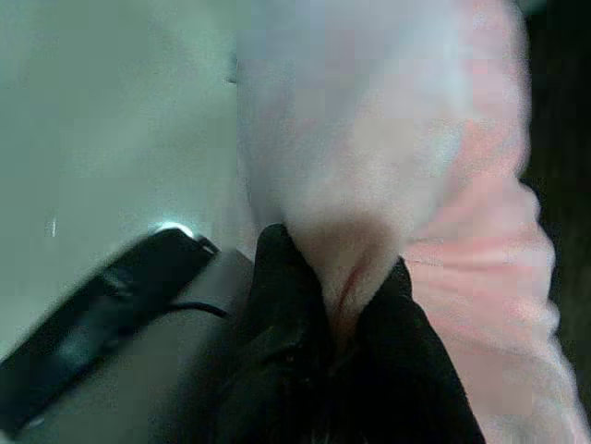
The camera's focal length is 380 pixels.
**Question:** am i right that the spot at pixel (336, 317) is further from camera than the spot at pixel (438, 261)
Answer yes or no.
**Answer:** No.

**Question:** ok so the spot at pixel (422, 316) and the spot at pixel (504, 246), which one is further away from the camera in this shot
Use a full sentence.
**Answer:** Comparing the spot at pixel (422, 316) with the spot at pixel (504, 246), the object at greater depth is the spot at pixel (504, 246).

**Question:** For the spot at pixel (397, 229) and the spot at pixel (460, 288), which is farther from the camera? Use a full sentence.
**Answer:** From the camera's viewpoint, the farther of the spot at pixel (397, 229) and the spot at pixel (460, 288) is the spot at pixel (460, 288).

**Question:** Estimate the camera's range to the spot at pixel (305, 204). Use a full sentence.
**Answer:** Seen from the camera, the spot at pixel (305, 204) lies at a depth of 6.9 centimetres.

